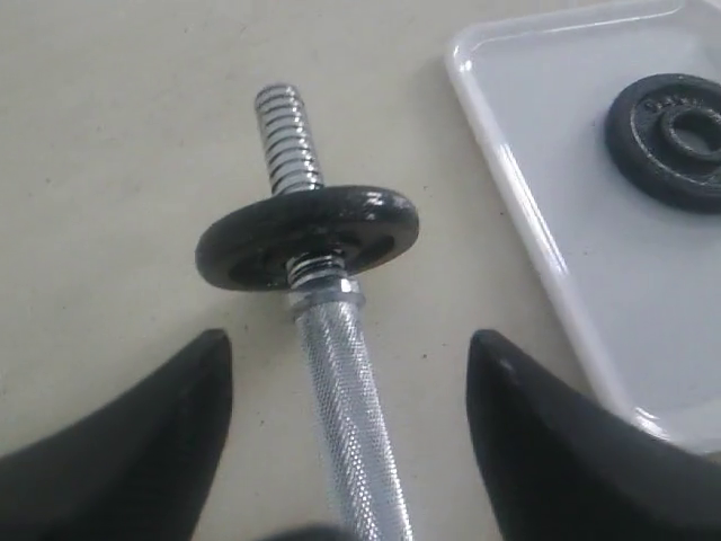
What depth would a depth sensor at the camera report for the point at [259, 487]? Reply in plain English.
Answer:
It's roughly 0.227m from the lens.
What depth would a depth sensor at the camera report for the point at [79, 205]? Reply in plain English.
Answer:
That's 0.292m.
Check which of the point at [104, 55] and the point at [145, 178] is farther from the camera. Reply in plain English.
Answer:
That's the point at [104, 55].
